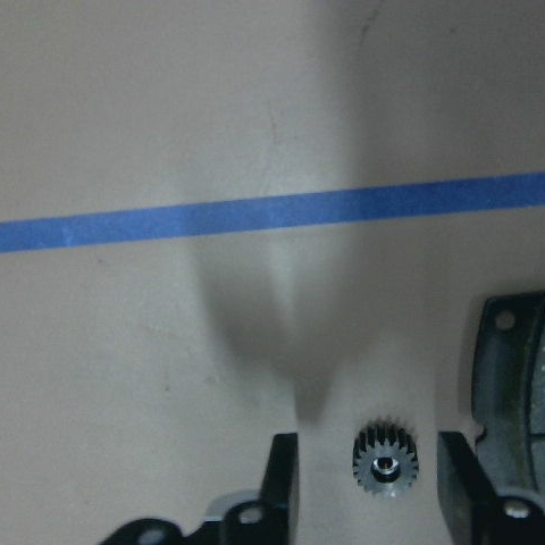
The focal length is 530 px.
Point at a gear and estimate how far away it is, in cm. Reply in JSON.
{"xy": [385, 451], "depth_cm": 17.2}
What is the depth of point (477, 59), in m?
0.151
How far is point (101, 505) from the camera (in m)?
0.193
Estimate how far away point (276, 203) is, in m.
0.164
